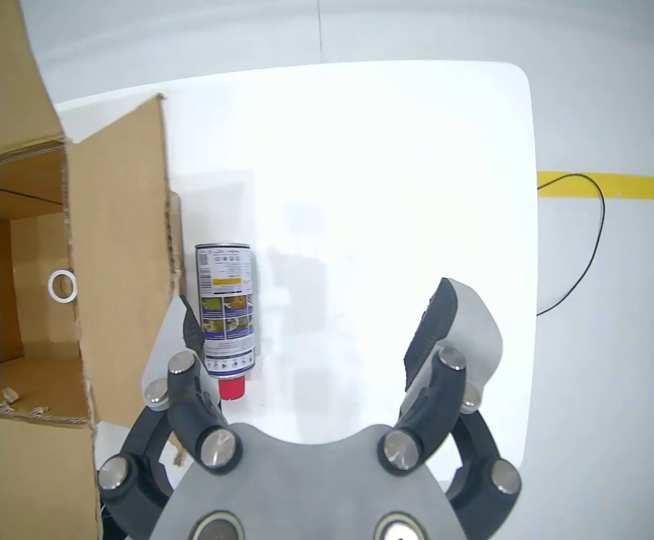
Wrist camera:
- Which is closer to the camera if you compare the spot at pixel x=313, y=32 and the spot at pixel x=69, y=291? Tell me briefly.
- The spot at pixel x=69, y=291, by the look of it.
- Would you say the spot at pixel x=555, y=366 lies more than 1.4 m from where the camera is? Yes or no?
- no
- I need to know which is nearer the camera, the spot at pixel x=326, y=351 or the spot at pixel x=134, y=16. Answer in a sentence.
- The spot at pixel x=326, y=351 is closer to the camera.
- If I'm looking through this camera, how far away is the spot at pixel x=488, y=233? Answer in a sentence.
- It's roughly 0.329 m from the lens.
